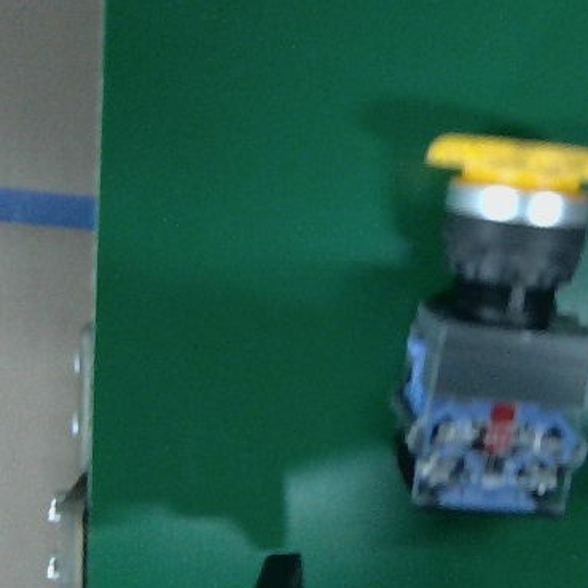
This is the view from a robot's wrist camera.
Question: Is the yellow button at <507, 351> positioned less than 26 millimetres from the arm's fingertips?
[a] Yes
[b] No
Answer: b

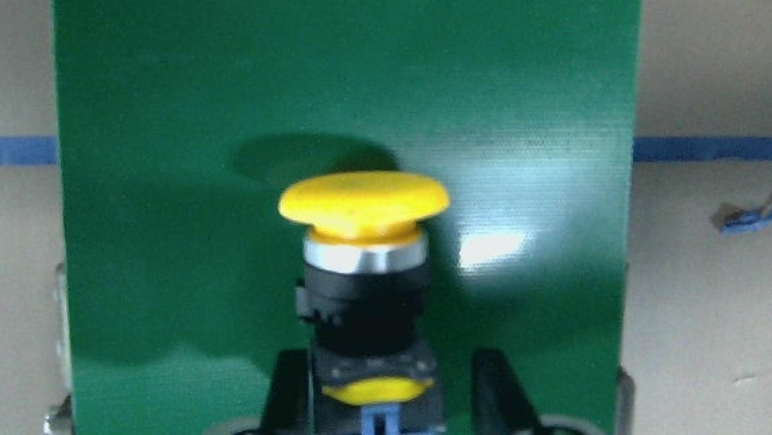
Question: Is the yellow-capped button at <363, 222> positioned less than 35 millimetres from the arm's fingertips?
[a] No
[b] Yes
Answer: a

